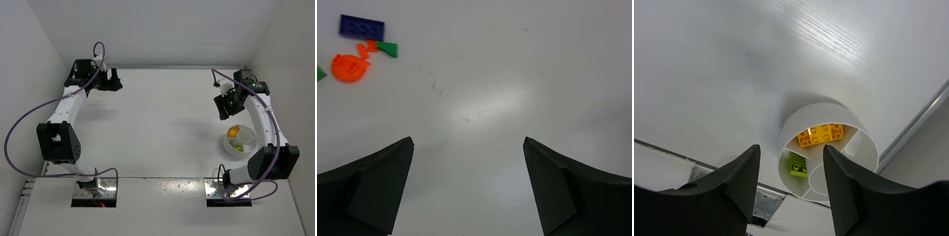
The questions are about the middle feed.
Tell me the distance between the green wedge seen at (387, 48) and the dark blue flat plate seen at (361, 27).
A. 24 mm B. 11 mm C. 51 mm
C.
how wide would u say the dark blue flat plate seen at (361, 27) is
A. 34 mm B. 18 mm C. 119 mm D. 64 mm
A.
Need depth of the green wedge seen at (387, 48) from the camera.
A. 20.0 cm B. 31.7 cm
B.
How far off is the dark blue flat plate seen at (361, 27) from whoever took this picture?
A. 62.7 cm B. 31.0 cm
B.
